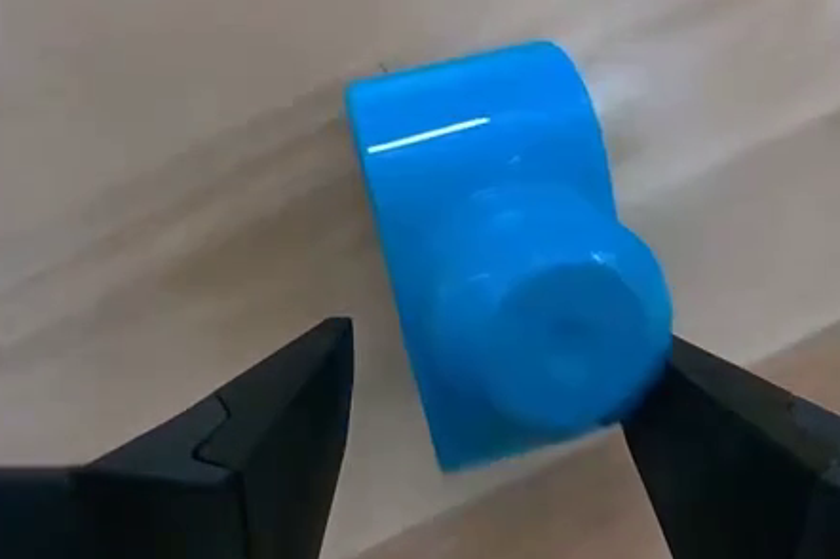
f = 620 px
* **left-right and up-down from the tool axis to the small blue block at (487, 217):** left by 0.3 centimetres and up by 3.1 centimetres
